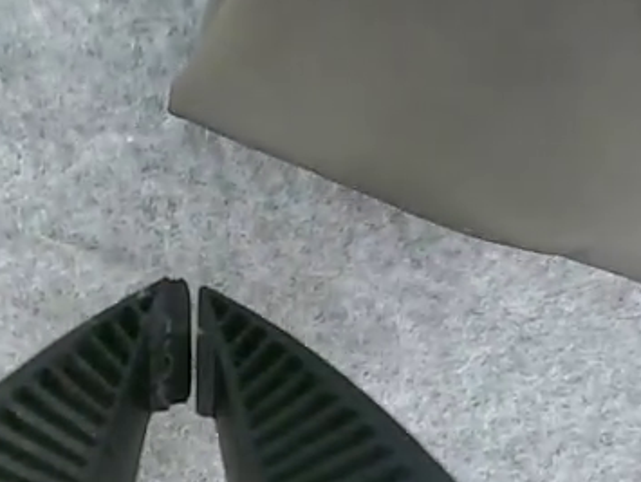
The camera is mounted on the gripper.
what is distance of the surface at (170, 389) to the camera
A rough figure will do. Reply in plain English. The surface at (170, 389) sits about 13 cm away.
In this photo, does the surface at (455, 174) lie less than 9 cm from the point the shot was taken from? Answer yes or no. No
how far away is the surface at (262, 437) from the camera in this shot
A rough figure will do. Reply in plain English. That's 10 cm.
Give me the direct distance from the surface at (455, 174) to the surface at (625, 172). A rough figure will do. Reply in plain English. My estimate is 4 cm.
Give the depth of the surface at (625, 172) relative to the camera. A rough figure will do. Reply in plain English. The camera is 22 cm from the surface at (625, 172).
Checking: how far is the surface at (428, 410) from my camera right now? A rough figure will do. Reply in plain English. Estimated at 28 cm.
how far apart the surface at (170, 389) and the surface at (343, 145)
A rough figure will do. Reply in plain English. About 10 cm apart.
